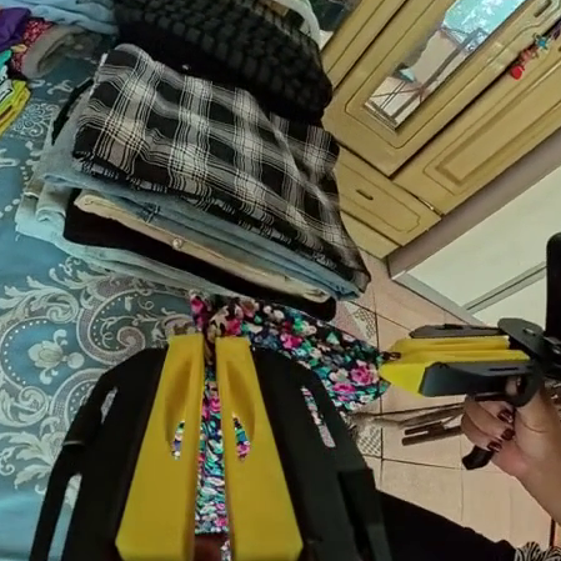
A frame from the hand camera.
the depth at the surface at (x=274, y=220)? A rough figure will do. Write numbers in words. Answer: Thirty-five centimetres.
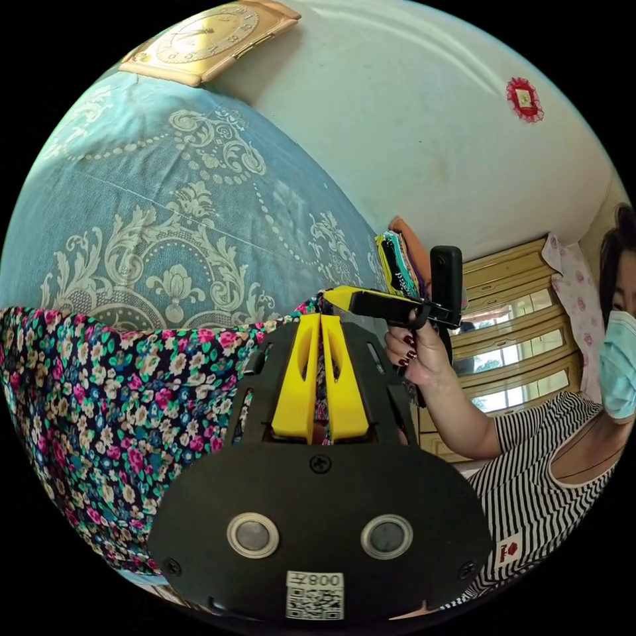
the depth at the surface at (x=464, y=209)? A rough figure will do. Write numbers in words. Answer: Seventy-six centimetres.
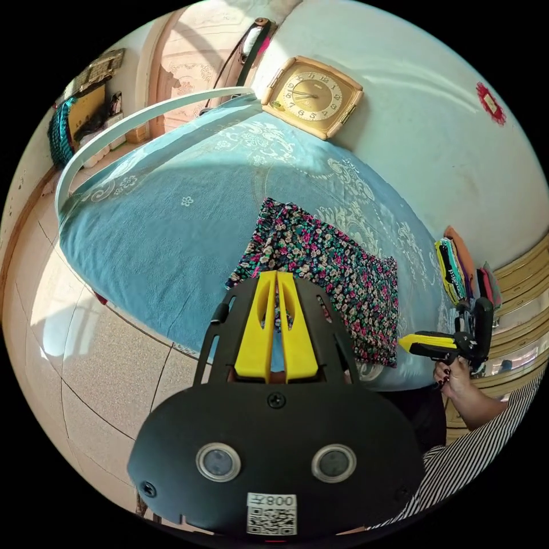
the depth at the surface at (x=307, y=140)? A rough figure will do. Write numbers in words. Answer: Fifty-two centimetres.
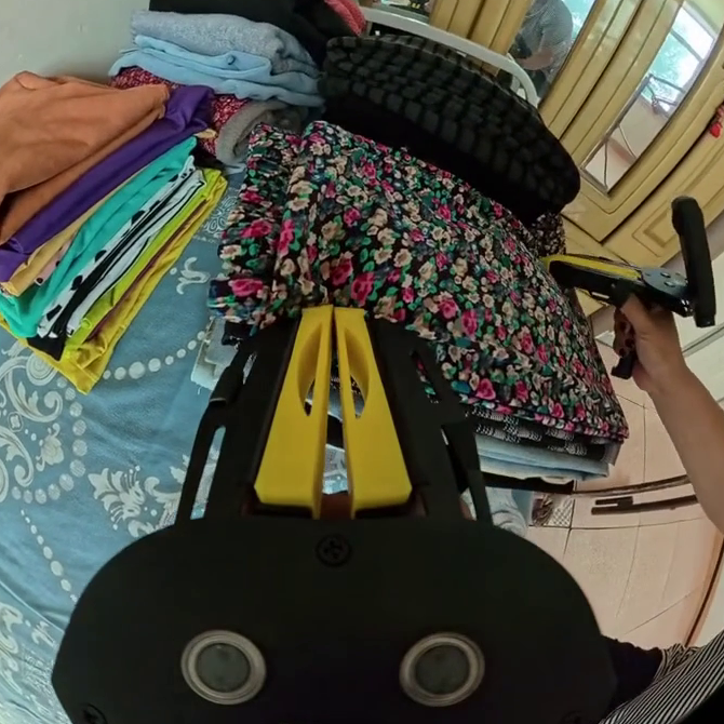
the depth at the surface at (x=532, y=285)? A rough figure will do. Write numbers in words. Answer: Twenty-four centimetres.
